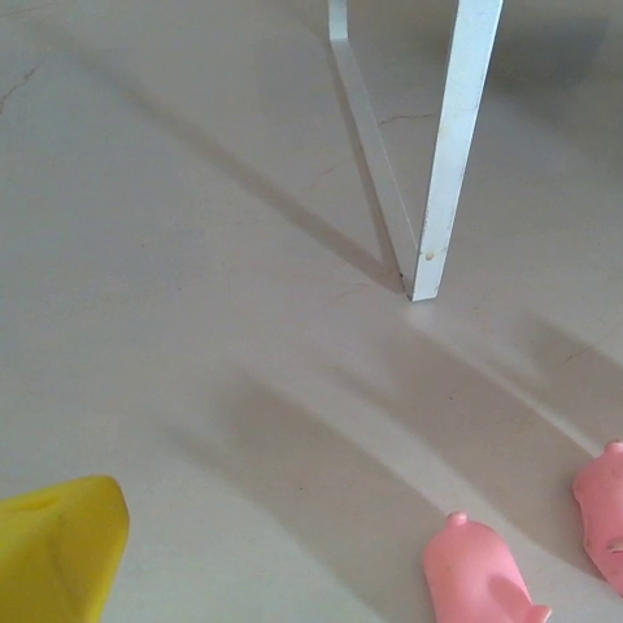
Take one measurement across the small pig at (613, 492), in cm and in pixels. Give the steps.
Physical span ≈ 4.7 cm
Edges: (613, 441), (615, 588)
Span in pixels = sqrt((615 - 613)^2 + (588 - 441)^2) = 147 px
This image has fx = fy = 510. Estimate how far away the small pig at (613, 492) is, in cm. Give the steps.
Depth = focal length * physical span / span in pixels = 510 * 4.7 / 147 = 16.3 cm
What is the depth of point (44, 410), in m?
0.197
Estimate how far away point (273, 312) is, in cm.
22.4
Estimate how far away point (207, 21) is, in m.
0.333
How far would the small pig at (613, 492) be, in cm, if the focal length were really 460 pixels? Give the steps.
Depth = focal length * physical span / span in pixels = 460 * 4.7 / 147 = 14.7 cm
